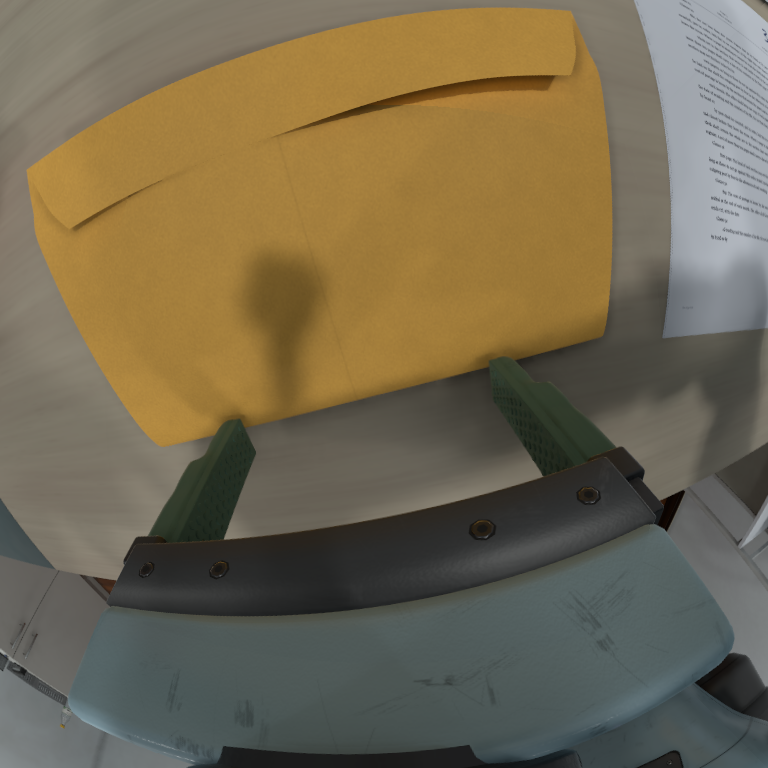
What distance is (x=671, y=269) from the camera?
150mm

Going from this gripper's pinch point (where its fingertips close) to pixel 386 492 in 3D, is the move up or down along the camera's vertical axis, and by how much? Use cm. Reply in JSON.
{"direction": "down", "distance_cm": 5.2}

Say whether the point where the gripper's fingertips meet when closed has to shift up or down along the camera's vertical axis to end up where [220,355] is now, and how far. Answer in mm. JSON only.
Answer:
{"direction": "up", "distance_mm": 23}

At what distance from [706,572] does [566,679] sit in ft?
6.626

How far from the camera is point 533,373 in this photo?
174 millimetres

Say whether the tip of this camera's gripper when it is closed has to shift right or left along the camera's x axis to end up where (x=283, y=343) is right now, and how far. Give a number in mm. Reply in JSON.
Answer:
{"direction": "left", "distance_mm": 33}

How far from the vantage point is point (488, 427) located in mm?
186

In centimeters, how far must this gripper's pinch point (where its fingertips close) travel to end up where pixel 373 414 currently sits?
2.7

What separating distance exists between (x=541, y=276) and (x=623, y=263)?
64 mm

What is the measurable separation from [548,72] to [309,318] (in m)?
0.132

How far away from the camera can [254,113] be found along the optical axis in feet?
0.321

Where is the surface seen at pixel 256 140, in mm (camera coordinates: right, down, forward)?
(-47, -89, 103)

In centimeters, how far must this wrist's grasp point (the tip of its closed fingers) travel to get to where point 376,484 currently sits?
6.6

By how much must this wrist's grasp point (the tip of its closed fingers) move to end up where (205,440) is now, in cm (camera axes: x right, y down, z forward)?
(-9.1, 2.0, 2.7)

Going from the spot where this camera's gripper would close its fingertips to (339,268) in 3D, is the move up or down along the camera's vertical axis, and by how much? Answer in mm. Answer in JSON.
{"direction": "up", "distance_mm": 56}

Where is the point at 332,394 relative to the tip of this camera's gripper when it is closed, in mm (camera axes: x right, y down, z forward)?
(-15, -6, 6)

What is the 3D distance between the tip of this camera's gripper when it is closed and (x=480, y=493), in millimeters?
104

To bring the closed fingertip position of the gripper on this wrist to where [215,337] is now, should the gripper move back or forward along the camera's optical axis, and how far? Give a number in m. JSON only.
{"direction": "back", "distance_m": 0.020}

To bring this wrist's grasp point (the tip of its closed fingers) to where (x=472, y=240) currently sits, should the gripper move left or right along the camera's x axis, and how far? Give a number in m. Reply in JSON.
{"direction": "right", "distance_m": 0.042}

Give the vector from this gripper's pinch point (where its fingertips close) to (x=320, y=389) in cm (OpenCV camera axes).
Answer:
(-2.0, -0.9, 0.3)
